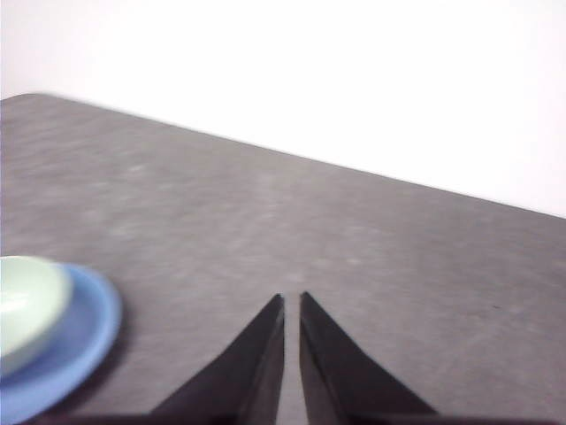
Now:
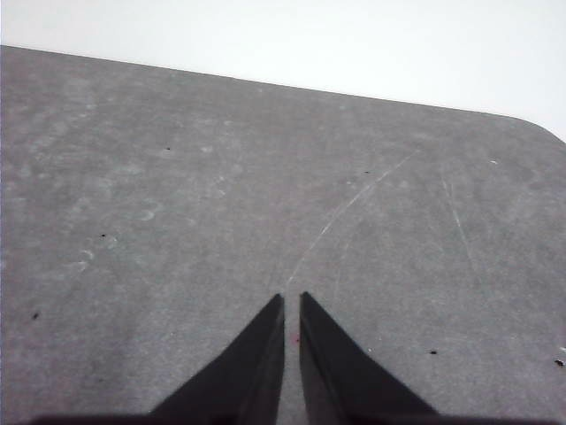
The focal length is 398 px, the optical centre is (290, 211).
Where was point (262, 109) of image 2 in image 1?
[406, 215]
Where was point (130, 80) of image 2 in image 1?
[302, 174]
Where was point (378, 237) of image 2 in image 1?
[491, 386]
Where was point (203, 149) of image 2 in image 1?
[351, 258]
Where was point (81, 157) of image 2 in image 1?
[264, 256]
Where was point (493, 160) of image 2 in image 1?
out of view
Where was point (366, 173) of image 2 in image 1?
[494, 307]
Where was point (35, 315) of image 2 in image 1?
hidden
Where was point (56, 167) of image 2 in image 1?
[247, 265]
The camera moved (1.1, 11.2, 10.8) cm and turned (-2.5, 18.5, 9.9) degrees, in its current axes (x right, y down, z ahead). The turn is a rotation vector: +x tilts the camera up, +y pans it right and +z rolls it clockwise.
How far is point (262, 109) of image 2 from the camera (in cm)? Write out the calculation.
In image 1: (406, 215)
Lens distortion: small
Corrected for the turn = (406, 215) rotated by (2.5, -18.5, -9.9) degrees = (273, 189)
Disparity in y = 189 - 109 = 80 px
Pixels from centre = 189 - 211 = -22 px
Depth = (focal length * move down - pixels from centre * move ahead) / disparity = (398 * 11.2 - (-22) * 10.8) / 80 = (4457.6 - (-237.6)) / 80 = 4695.2 / 80 = 58.7 cm
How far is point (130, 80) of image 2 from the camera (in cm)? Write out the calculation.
In image 1: (302, 174)
Lens distortion: small
Corrected for the turn = (302, 174) rotated by (2.5, -18.5, -9.9) degrees = (162, 164)
Disparity in y = 164 - 80 = 84 px
Pixels from centre = 164 - 211 = -47 px
Depth = (focal length * move down - pixels from centre * move ahead) / disparity = (398 * 11.2 - (-47) * 10.8) / 84 = (4457.6 - (-507.6)) / 84 = 4965.2 / 84 = 59.1 cm
